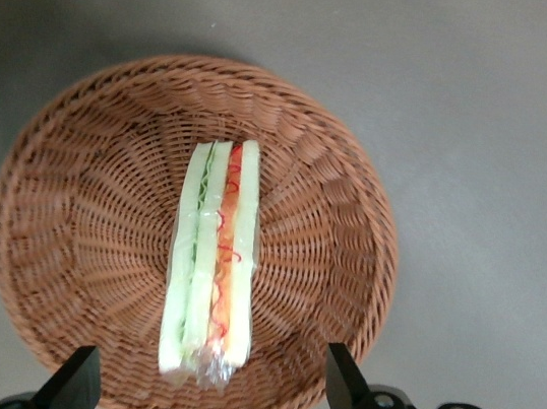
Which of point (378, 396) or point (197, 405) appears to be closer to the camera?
point (378, 396)

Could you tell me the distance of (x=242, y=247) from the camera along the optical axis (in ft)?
0.799

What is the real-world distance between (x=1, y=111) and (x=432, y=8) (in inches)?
13.31

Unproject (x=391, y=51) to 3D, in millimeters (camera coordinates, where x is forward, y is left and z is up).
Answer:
(291, -88, 115)

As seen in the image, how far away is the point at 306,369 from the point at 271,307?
0.056 metres

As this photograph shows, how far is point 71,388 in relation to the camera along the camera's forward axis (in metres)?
0.114

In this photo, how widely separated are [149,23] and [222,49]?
0.056 m

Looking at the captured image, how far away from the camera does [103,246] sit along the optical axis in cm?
31.9

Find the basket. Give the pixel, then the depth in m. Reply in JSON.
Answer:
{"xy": [63, 220], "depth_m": 0.312}

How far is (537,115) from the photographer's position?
304mm

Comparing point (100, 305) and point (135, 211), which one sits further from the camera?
point (100, 305)

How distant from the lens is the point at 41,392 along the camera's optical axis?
0.105m

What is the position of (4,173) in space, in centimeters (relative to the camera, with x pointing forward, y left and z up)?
(26.2, 18.2, 2.1)

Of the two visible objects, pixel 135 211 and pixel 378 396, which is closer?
pixel 378 396

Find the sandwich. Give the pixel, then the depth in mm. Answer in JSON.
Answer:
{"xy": [213, 261], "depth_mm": 238}

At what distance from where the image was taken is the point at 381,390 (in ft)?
0.353

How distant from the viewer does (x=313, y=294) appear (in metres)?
0.329

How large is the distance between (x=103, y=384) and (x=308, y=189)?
0.757ft

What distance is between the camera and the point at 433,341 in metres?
0.358
